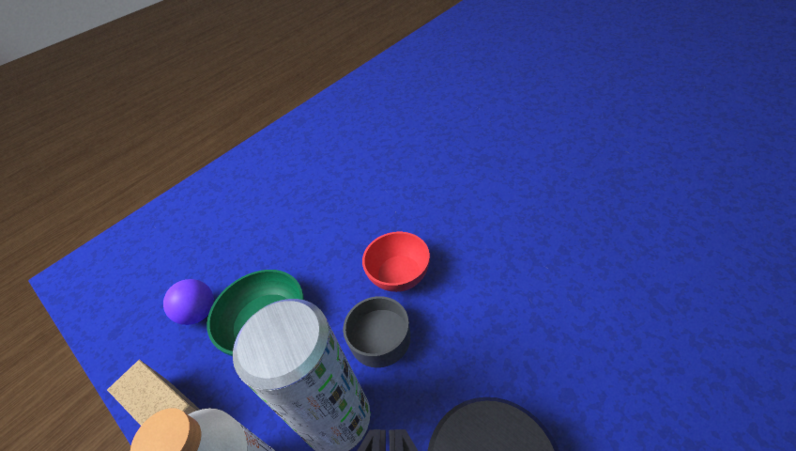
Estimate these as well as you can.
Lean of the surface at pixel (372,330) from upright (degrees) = 90
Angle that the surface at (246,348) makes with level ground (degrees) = 0
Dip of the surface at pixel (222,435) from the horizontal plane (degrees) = 59
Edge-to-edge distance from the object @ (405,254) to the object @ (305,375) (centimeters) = 8
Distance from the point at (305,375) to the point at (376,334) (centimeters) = 15
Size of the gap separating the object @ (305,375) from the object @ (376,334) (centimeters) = 2
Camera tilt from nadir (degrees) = 44
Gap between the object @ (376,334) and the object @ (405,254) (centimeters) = 1
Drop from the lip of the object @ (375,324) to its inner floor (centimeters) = 2
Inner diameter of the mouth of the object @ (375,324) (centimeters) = 5
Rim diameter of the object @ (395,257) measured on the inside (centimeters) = 6
